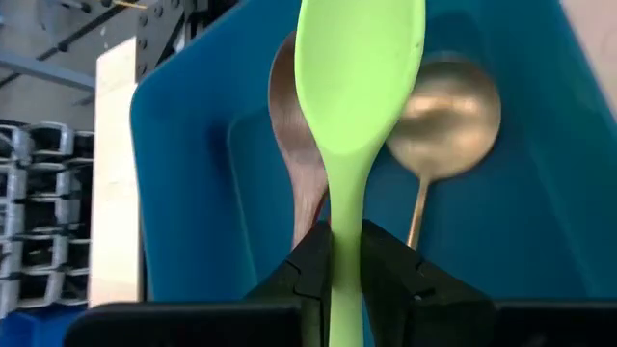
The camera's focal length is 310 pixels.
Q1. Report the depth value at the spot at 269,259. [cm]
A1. 19.3

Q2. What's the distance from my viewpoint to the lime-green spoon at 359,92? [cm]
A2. 9.1

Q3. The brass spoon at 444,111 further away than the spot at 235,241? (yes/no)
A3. no

